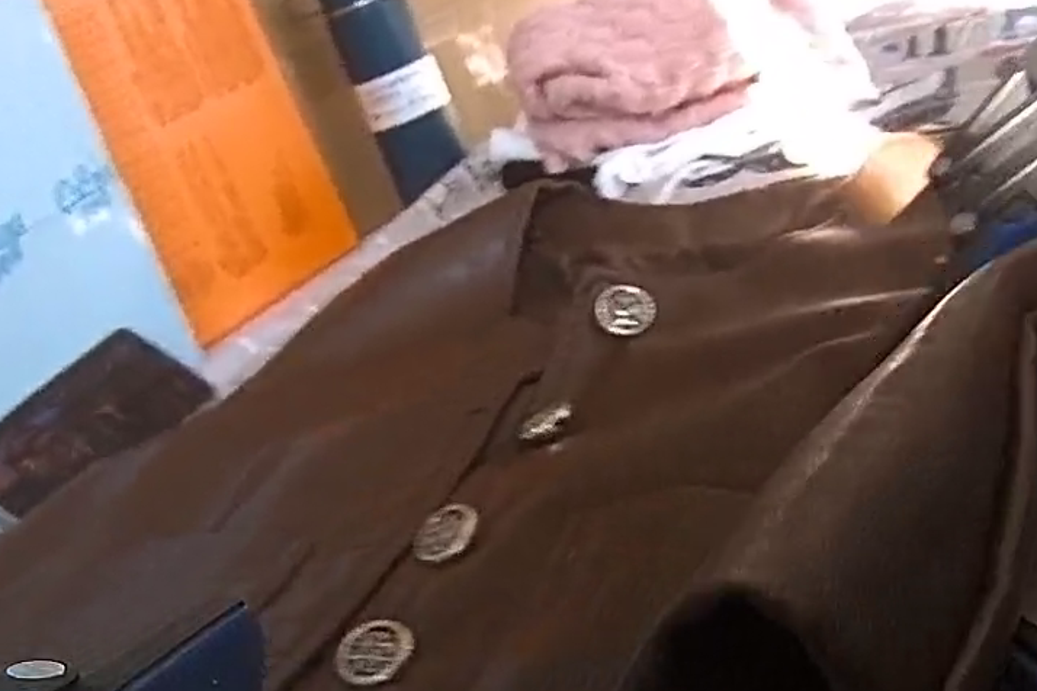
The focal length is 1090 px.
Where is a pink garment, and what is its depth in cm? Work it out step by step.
Pixel: (649, 60)
Opposite edges: (511, 81), (820, 13)
Size in the image = sqrt((820 - 511)**2 + (81 - 13)**2) = 316 px
Real size ~ 18.3 cm
Depth = focal length * real size / size in the image = 1090 * 18.3 / 316 = 63.1 cm
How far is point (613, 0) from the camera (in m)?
0.656
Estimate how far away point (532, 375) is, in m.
0.380
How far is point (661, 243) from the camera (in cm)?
50.0
